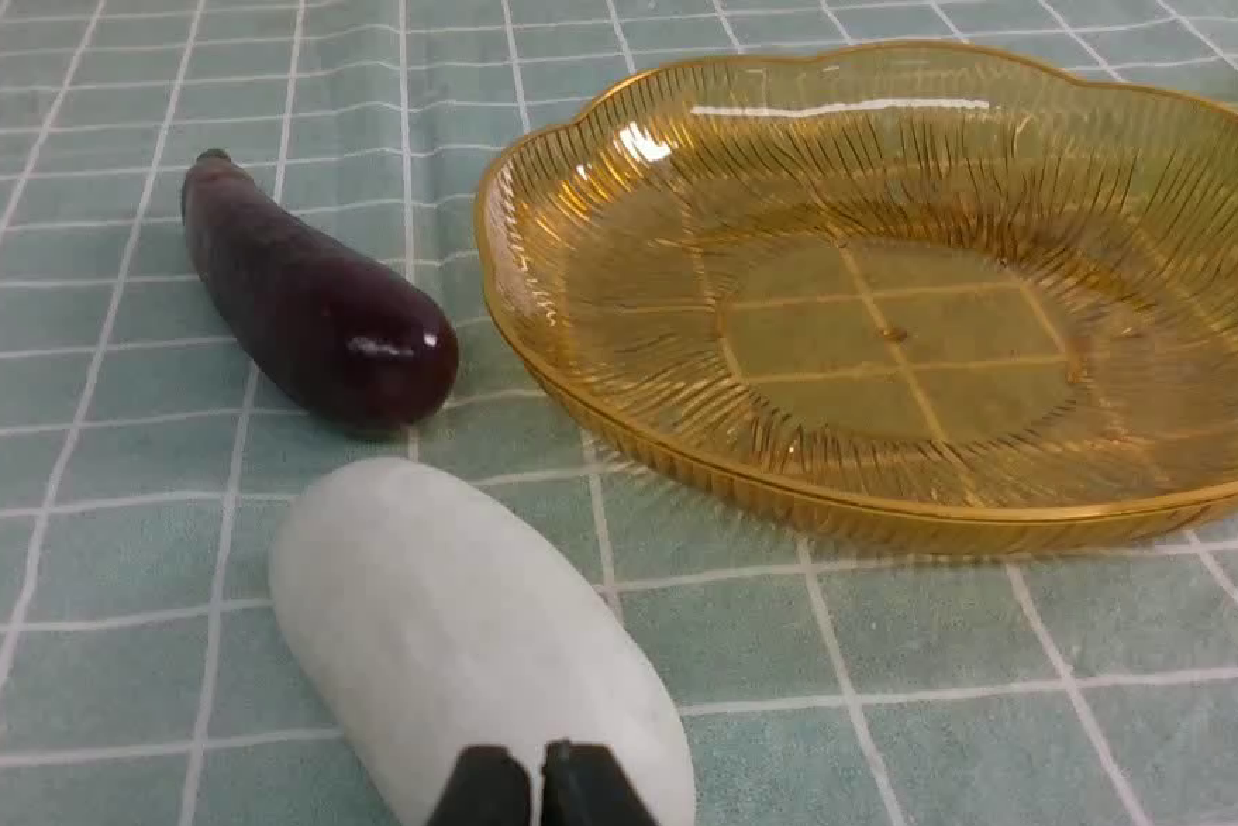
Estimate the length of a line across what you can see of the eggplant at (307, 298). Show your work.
True size ≈ 4.0 cm
Edge pixels: (259, 367), (344, 246)
Size in pixels = √((344 - 259)² + (367 - 246)²) = 148 px
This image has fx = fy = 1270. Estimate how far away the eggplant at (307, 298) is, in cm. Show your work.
Distance from the camera = focal length · true size / size in pixels = 1270 · 4.0 / 148 = 34.3 cm
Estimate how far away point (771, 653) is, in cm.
28.8
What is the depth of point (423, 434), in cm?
35.3
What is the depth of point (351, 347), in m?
0.320
